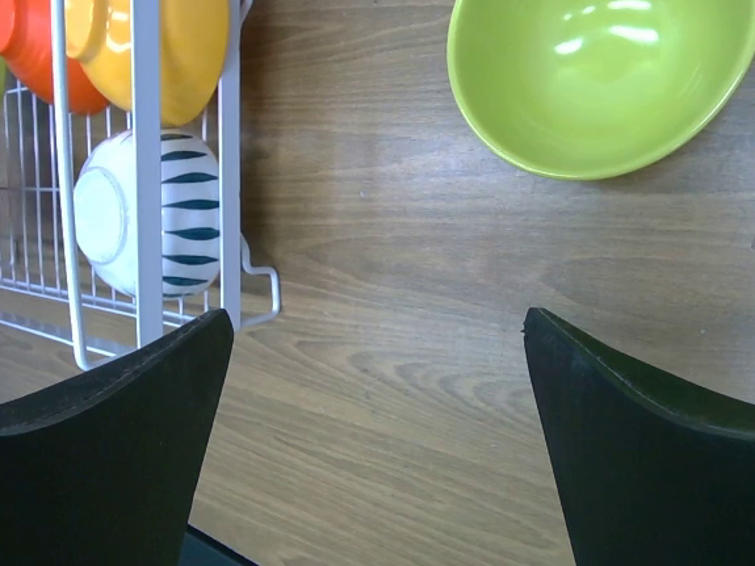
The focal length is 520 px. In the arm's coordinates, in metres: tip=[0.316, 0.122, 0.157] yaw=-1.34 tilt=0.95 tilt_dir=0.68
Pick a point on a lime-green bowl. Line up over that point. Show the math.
Lime-green bowl: at (598, 47)
Going straight down, the gripper lands at: (526, 278)
Gap right in the image ≈ 0.039 m
Gap up in the image ≈ 0.105 m
Image right, in the arm's axes = (cos(yaw), sin(yaw)) = (cos(-1.34), sin(-1.34)) = (0.229, -0.973)
Image up, in the arm's axes = (-sin(yaw), cos(yaw)) = (0.973, 0.229)
Move = gap right · image right + gap up · image up = 0.039 · (0.229, -0.973) + 0.105 · (0.973, 0.229) = (0.111, -0.014) m
New position = tip + move = (0.316, 0.122) + (0.111, -0.014) = (0.427, 0.108) m
Length of the move = √(0.111² + (-0.014)²) = 0.112 m
Lined up before moving (within 0.02 m)? 0.112 ≥ 0.02, so no
